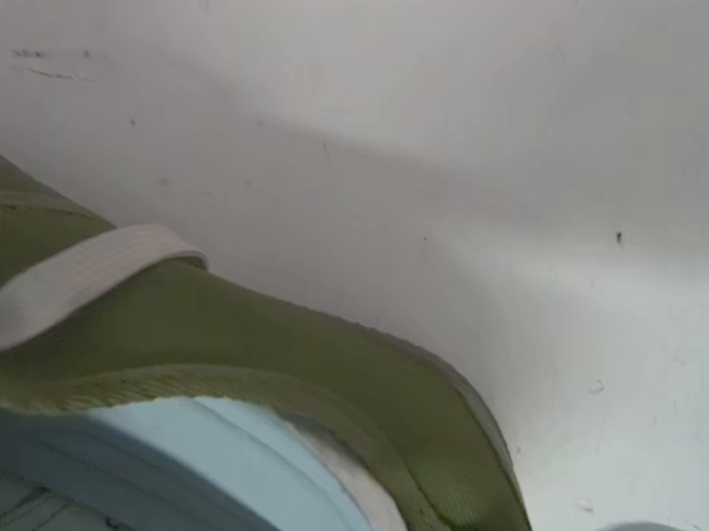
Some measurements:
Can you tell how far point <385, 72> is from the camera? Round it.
roughly 0.21 meters
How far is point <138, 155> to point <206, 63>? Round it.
roughly 0.04 meters
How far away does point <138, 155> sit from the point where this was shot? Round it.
roughly 0.20 meters
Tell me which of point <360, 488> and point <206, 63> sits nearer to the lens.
point <360, 488>
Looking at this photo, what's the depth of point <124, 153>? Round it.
roughly 0.20 meters
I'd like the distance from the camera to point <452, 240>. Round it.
roughly 0.21 meters
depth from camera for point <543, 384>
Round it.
roughly 0.21 meters
